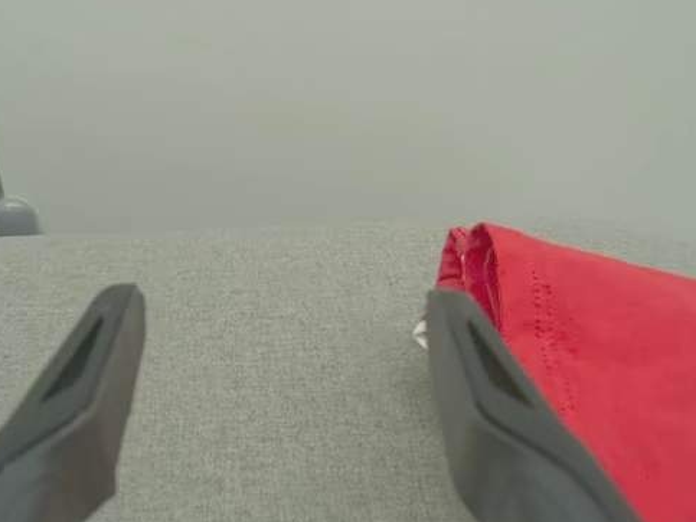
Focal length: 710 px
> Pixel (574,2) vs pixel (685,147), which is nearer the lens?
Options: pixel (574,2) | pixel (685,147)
pixel (574,2)
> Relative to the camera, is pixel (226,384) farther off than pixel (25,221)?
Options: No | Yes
No
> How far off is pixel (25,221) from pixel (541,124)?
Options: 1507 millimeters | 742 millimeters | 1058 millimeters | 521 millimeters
521 millimeters
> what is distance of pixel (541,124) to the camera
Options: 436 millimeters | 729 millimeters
729 millimeters
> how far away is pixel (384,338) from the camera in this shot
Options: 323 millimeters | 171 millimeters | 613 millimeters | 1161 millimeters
323 millimeters
